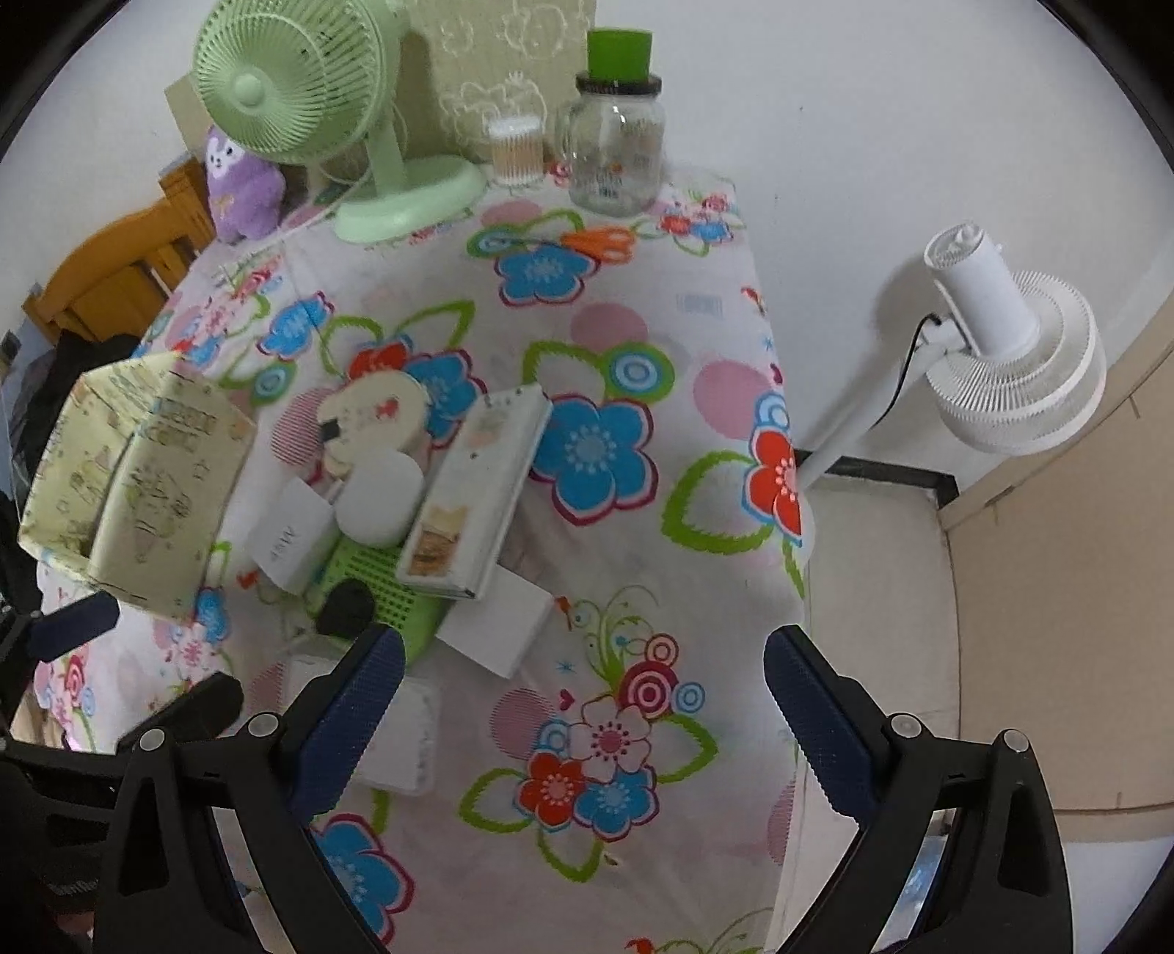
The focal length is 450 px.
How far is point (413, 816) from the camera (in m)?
0.179
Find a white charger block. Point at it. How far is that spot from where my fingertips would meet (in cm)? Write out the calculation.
Where the fingertips would meet: at (587, 627), depth ≈ 12.9 cm
White charger block: at (495, 627), depth ≈ 19.9 cm
Forward = object depth − fingertip depth = 19.9 − 12.9 = 7.0 cm
Right of the fingertips ≈ -4.1 cm
Down from the fingertips ≈ 2.1 cm
Total distance = √(forward² + right² + down²) = √(7.0² + (-4.1)² + 2.1²) = 8.4 cm
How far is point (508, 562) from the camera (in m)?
0.235
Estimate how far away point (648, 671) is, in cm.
21.2
